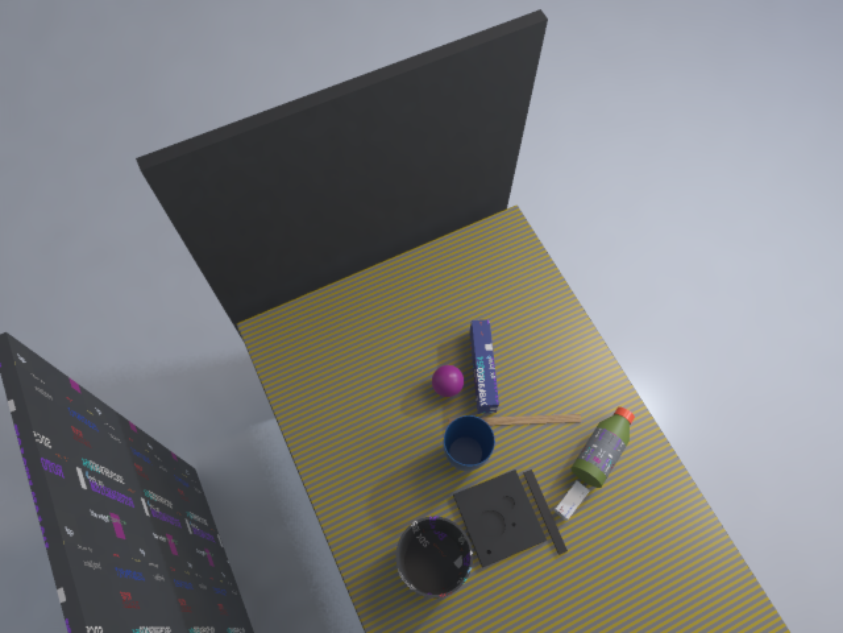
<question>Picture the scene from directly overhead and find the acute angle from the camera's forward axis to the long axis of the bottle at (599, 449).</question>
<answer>35 degrees</answer>
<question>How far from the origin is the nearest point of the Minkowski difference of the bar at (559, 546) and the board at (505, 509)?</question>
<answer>0.009 m</answer>
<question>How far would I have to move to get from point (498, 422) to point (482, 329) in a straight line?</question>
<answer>0.150 m</answer>
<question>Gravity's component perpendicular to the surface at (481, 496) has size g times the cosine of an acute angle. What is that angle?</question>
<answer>0 degrees</answer>
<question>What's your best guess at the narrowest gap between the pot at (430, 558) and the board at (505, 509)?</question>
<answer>0.016 m</answer>
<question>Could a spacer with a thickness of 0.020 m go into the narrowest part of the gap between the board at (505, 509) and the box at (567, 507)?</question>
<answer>Yes</answer>
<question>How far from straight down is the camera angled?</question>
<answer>24 degrees</answer>
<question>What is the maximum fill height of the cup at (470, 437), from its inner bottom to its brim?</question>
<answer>0.079 m</answer>
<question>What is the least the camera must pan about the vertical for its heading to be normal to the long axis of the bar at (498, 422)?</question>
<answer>2 degrees</answer>
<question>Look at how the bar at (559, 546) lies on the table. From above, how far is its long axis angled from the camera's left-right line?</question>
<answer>69 degrees</answer>
